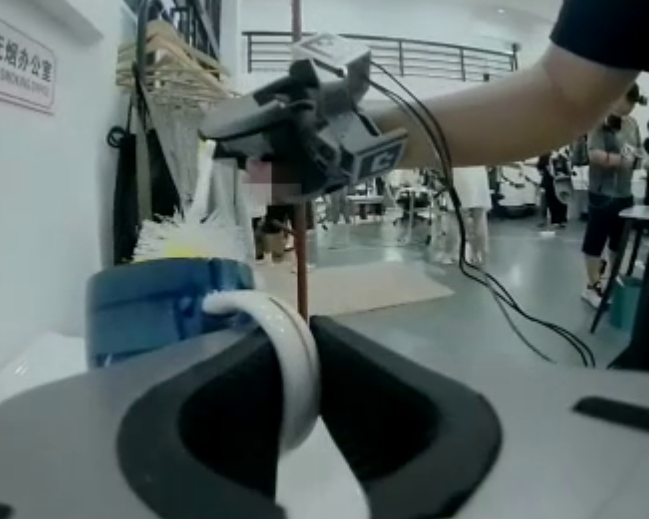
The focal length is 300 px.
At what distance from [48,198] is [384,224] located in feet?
13.939

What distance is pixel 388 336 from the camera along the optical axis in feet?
6.134

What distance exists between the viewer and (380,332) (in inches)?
75.49

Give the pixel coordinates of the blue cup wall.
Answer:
(158, 312)

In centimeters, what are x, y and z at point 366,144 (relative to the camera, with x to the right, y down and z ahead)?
(3.7, -9.3, 23.6)

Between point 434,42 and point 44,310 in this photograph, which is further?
point 434,42

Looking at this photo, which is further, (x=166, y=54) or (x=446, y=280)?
(x=446, y=280)

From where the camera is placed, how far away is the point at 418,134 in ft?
0.866

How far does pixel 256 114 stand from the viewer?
0.766 ft

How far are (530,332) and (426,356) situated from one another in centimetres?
69.6

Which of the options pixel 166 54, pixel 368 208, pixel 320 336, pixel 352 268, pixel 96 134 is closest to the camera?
pixel 320 336

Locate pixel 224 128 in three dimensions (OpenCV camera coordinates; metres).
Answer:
(-0.087, -0.111, 0.233)

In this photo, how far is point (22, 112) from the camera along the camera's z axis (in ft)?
0.928

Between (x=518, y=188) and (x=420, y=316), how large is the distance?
376.9 cm

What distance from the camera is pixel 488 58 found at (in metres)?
4.964

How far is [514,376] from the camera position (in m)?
1.397

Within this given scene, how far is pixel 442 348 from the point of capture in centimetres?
172.3

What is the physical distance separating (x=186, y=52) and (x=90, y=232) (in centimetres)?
61.8
